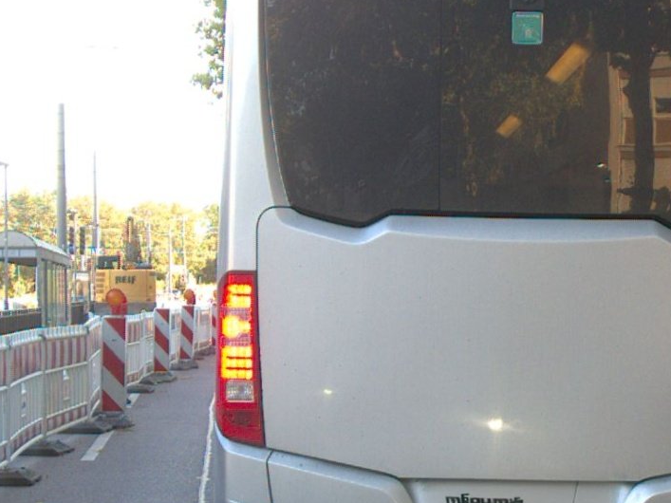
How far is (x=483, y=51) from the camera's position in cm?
616

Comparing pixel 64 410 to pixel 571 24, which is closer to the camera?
pixel 571 24

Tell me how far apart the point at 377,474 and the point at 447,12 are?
5.93 feet

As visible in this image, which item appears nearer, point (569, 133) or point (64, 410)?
point (569, 133)

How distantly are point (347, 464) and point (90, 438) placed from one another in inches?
393

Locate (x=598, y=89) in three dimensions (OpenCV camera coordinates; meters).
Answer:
(1.07, -0.63, 6.21)

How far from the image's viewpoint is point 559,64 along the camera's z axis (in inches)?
245

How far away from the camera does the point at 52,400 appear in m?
14.5

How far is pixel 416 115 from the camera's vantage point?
6.22 meters

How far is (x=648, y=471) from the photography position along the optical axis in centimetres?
614

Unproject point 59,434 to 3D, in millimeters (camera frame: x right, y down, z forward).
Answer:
(-2863, 1813, 15994)

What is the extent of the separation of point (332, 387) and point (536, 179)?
3.78 feet

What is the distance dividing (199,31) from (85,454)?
30.3 m

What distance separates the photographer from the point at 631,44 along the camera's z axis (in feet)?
20.4

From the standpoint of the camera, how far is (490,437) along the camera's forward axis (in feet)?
20.2

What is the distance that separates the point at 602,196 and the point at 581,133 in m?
0.26

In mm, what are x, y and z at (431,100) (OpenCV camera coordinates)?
(393, -587, 6254)

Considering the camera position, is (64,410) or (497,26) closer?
(497,26)

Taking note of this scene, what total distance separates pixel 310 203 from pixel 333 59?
1.85ft

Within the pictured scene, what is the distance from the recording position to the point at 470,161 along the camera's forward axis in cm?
621

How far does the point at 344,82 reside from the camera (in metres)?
6.23
